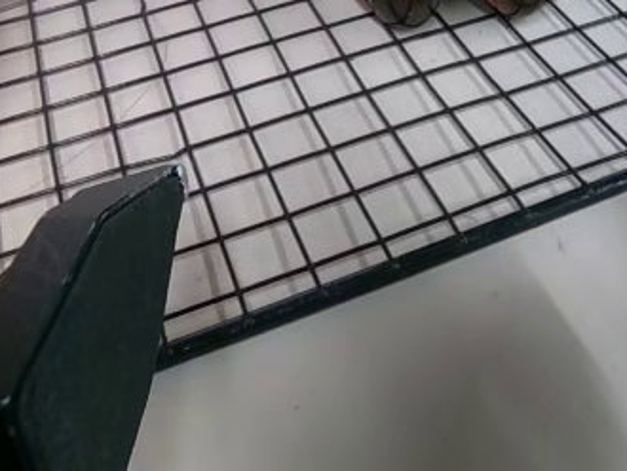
Query: Pixel (407, 6) vs pixel (593, 342), which is nearer the lens?
Result: Pixel (593, 342)
Query: Camera-to-pixel (316, 301) range?
Result: 144 mm
Query: Checking: how far is pixel (474, 456) from my camera right now?
Result: 124 mm
Query: Length of the straight line joining pixel (551, 388) and pixel (316, 301)?
Result: 45 mm
